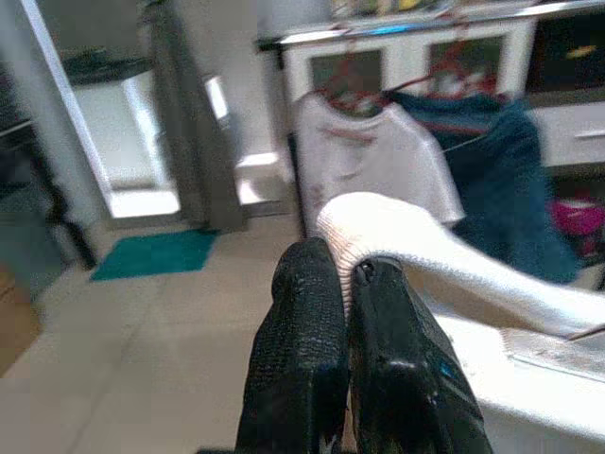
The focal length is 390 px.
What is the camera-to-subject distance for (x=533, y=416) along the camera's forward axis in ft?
0.30

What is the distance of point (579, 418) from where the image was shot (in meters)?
0.09

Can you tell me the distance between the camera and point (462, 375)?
65 millimetres

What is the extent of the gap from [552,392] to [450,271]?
0.137 feet

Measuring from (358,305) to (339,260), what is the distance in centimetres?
1.3

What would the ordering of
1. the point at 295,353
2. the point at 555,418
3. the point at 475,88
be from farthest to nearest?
the point at 475,88, the point at 555,418, the point at 295,353

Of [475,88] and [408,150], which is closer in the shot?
[408,150]

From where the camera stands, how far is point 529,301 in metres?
0.11

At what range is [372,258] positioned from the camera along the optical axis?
0.08 metres

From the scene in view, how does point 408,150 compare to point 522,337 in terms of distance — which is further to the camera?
point 408,150

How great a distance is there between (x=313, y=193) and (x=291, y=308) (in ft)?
2.43

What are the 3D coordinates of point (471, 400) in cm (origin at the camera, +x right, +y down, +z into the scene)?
(2.6, 2.8, 6.2)

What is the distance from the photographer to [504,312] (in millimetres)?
108

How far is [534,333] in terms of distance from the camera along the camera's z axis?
110mm

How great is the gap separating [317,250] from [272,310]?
17mm

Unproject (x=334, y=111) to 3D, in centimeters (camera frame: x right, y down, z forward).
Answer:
(4.9, -21.2, 69.4)

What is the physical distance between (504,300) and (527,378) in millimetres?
20

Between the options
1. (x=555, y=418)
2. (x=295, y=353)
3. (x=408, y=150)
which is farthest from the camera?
(x=408, y=150)

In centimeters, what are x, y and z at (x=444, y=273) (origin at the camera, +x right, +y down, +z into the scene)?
(3.3, 1.1, 9.3)

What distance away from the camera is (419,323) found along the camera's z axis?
0.07m

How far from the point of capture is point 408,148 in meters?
0.60

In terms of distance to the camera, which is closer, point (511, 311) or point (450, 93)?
point (511, 311)
